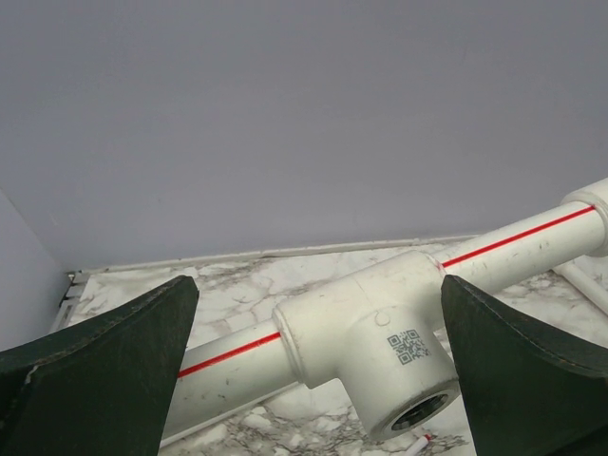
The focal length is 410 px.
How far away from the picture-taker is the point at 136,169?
60.7 cm

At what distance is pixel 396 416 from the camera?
0.405ft

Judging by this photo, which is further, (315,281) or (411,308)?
(315,281)

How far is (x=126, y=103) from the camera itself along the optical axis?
1.768 ft

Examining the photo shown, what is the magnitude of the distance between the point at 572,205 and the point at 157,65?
480 mm

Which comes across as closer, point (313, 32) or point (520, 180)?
point (313, 32)

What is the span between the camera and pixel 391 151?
589 millimetres

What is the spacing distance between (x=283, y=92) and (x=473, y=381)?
475 millimetres

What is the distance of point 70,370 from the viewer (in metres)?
0.08

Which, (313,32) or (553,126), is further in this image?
(553,126)

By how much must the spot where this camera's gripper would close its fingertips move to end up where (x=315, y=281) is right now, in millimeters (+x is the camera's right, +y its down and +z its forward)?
(15, 66, 513)

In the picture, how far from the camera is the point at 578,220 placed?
0.17m

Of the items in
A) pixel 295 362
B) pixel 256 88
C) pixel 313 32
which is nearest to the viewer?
pixel 295 362

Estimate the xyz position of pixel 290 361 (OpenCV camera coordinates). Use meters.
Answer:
(-0.004, 0.044, 0.136)

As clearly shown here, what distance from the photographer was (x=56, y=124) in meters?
0.56

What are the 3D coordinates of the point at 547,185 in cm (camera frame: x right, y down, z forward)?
(39.6, -6.9, 63.6)

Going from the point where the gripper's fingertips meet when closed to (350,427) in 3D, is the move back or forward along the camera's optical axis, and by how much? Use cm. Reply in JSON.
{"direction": "forward", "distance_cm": 34.0}

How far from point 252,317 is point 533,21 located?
54.0 cm

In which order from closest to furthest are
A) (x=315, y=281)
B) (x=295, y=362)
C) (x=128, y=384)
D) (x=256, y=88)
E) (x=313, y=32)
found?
1. (x=128, y=384)
2. (x=295, y=362)
3. (x=313, y=32)
4. (x=256, y=88)
5. (x=315, y=281)

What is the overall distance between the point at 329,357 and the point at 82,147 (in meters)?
0.56

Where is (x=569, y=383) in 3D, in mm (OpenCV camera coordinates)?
(44, 26, 64)

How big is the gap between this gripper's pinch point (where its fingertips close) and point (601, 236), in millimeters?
130

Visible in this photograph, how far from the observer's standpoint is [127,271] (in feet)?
2.37

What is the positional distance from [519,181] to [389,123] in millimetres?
247

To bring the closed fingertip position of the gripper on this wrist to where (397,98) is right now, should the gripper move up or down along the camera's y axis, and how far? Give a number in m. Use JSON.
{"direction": "up", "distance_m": 0.191}

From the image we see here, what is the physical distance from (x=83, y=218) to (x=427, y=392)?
2.198 feet

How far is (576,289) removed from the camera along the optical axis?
59.5cm
